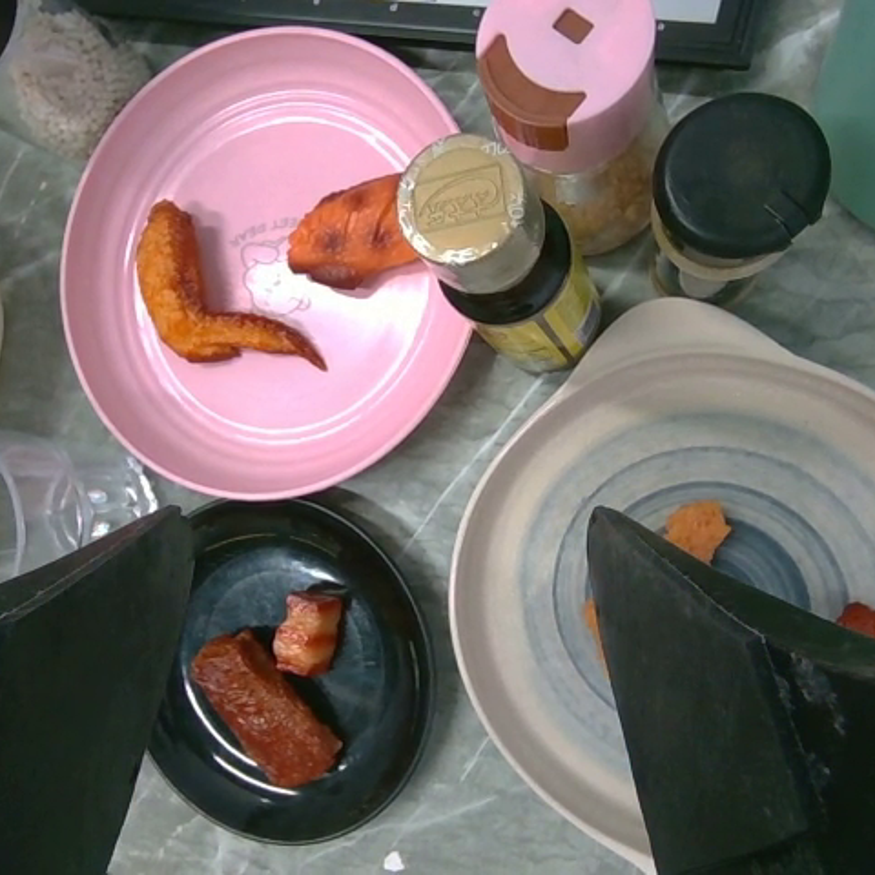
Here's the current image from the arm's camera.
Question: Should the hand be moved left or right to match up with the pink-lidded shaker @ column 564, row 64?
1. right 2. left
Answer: 1.

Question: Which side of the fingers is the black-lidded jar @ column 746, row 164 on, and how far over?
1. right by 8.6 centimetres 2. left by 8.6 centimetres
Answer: 1.

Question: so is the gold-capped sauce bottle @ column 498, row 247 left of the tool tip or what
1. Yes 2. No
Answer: 2.

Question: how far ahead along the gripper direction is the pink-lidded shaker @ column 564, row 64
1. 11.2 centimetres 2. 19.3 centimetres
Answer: 1.

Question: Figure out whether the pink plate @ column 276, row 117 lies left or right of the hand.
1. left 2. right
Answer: 1.

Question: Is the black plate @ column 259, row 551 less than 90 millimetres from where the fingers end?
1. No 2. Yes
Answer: 1.

